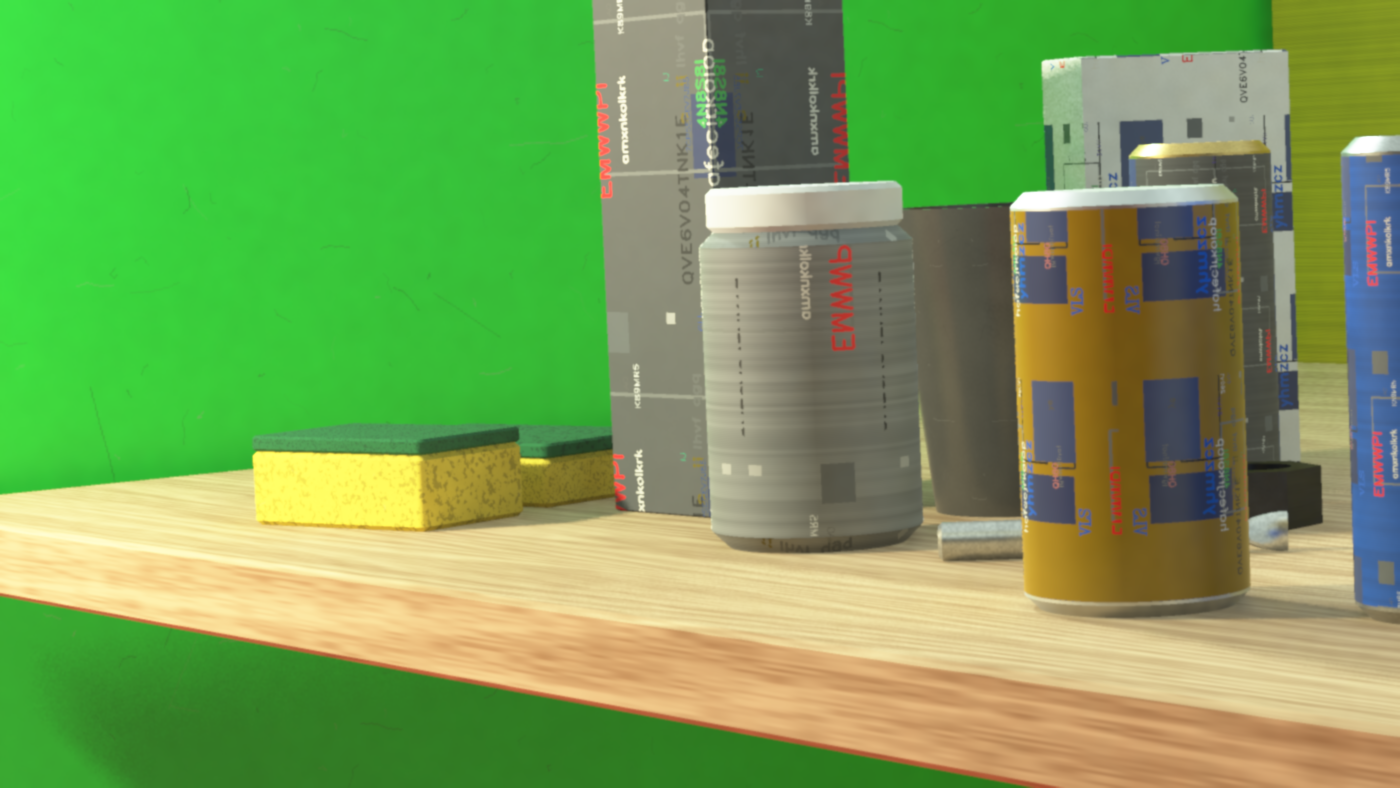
depth to the spot at (x=567, y=148) - 1701 mm
the jar seen at (x=810, y=368) camera range - 1135 mm
depth reading for the spot at (x=899, y=202) - 1159 mm
the jar seen at (x=810, y=368) distance from the spot at (x=899, y=202) - 70 mm
the can seen at (x=1131, y=400) distance to camera - 948 mm
